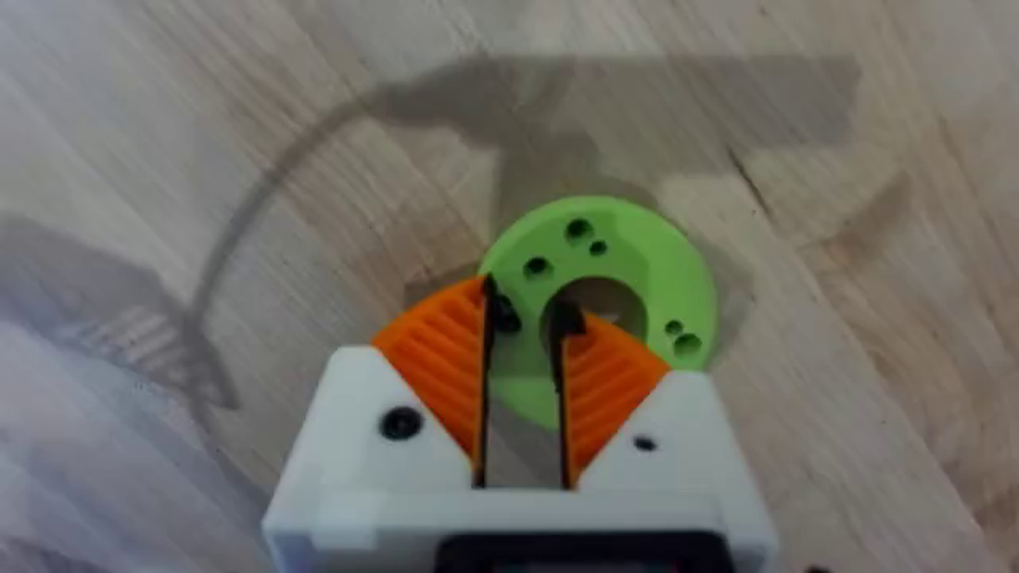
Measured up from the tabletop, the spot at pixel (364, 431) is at 0.11 m.
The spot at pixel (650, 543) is 0.14 m above the tabletop.
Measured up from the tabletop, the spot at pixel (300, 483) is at 0.12 m.
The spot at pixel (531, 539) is 0.14 m above the tabletop.
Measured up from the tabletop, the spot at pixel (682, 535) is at 0.14 m.
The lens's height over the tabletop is 0.21 m.
